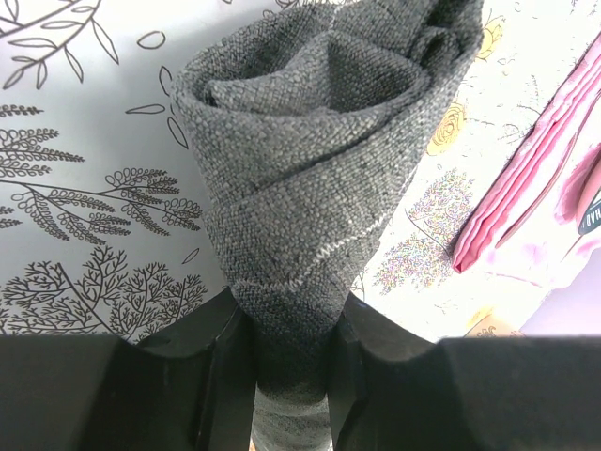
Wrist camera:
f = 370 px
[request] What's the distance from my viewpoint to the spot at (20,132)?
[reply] Roughly 7.9 cm from the viewpoint.
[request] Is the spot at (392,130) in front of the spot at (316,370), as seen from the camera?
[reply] yes
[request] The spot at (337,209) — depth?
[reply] I'd estimate 7.6 cm.
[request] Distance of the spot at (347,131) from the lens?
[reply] Roughly 6.9 cm from the viewpoint.
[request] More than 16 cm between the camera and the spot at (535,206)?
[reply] yes
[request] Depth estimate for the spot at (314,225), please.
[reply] It's about 7.7 cm away.
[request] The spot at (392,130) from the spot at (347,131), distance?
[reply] Approximately 1.0 cm.
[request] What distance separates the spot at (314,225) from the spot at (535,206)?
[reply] ~28.3 cm
